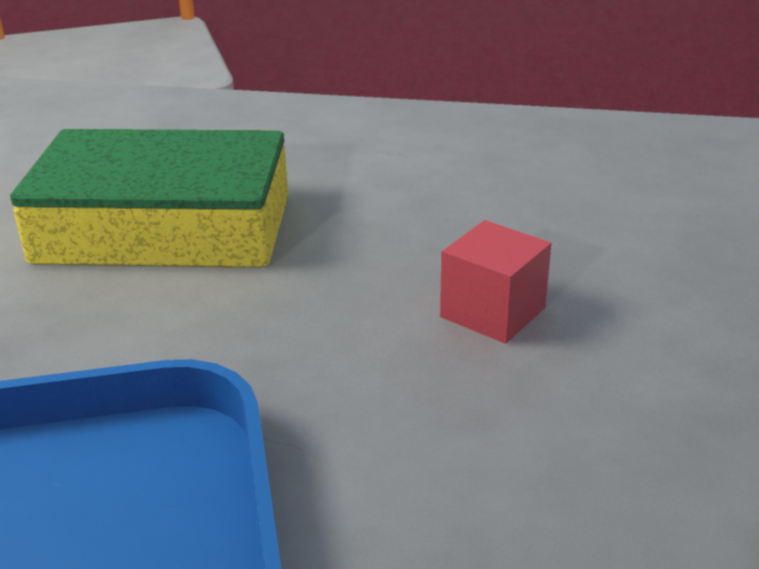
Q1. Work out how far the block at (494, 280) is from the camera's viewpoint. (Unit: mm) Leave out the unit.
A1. 388

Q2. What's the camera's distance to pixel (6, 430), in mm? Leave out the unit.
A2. 355

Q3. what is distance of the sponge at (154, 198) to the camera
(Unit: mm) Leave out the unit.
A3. 433

